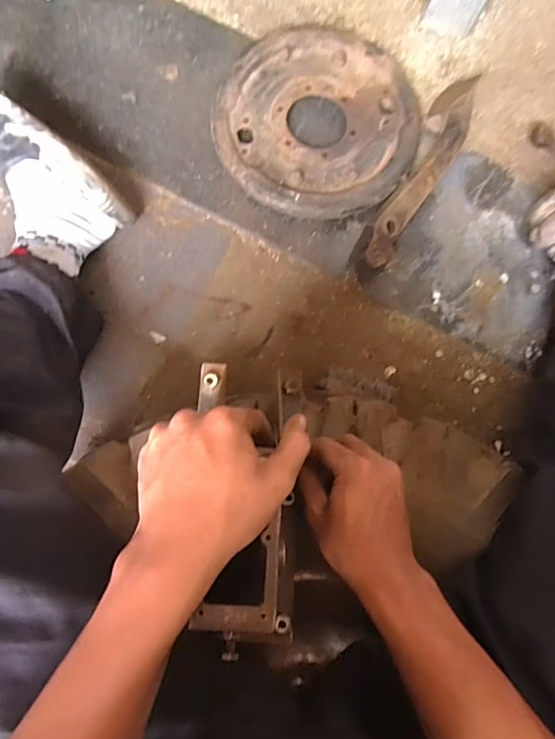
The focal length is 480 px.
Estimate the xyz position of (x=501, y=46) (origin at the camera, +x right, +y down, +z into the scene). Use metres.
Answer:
(0.344, -0.494, 0.737)

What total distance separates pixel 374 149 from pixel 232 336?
33.9 centimetres

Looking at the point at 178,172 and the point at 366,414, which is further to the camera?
the point at 178,172

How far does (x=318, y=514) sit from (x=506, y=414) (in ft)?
1.382

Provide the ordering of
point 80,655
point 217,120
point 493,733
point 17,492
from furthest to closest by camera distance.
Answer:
point 217,120
point 17,492
point 493,733
point 80,655

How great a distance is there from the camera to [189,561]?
27.6 centimetres

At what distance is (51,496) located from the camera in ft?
1.394

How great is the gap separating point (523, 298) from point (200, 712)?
652 mm

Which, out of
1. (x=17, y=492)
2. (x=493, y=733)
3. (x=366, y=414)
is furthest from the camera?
(x=366, y=414)

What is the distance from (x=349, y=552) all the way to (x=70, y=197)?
0.532 meters

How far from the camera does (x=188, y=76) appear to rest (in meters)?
0.705

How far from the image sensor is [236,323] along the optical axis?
683mm

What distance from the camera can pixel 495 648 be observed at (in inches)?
14.96

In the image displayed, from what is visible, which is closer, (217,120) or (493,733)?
(493,733)

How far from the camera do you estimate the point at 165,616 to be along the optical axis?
267mm

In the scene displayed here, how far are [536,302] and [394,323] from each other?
213 millimetres

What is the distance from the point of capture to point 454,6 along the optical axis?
0.686 metres

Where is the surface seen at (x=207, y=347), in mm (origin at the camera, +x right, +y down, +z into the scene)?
(-98, -31, 677)

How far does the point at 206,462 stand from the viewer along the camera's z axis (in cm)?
29.6

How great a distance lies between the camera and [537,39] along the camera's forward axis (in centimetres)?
74.6

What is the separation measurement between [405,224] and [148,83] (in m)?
0.423

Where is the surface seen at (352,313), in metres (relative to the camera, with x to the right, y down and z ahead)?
(0.109, -0.081, 0.695)
